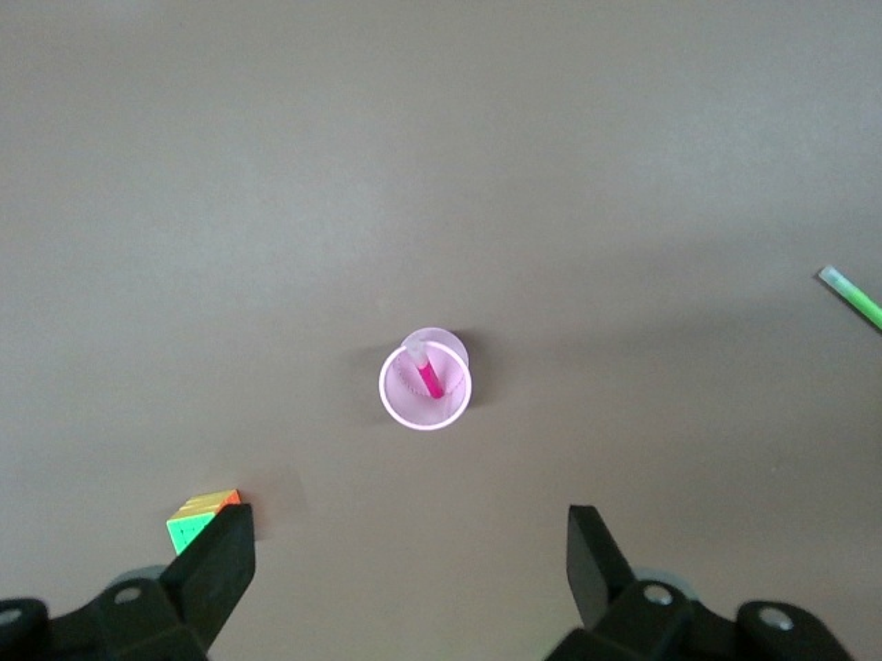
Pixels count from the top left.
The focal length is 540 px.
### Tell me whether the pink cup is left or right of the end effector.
left

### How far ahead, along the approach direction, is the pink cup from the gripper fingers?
41.1 centimeters

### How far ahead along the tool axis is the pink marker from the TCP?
35.2 centimeters

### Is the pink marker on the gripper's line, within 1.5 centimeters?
no

